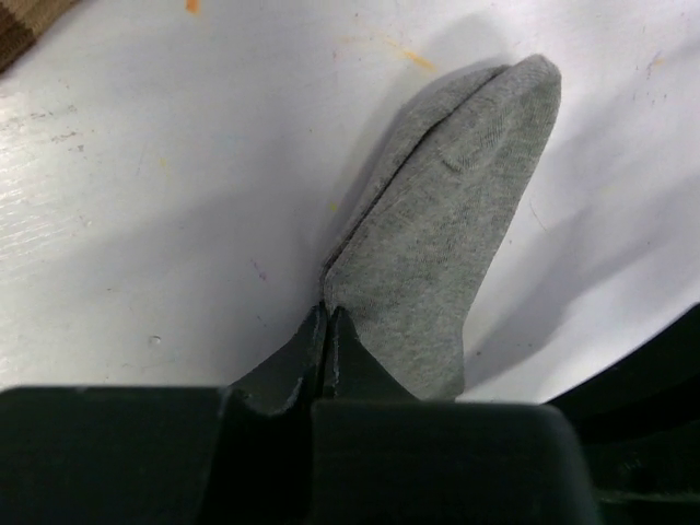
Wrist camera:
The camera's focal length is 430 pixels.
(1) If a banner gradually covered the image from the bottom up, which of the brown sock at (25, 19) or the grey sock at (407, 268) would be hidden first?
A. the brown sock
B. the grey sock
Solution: B
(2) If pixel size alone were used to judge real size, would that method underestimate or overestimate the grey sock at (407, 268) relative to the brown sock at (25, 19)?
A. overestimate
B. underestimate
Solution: B
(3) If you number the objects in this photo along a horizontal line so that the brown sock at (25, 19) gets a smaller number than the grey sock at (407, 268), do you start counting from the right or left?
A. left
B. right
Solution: A
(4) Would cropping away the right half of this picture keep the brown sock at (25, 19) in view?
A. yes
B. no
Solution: A
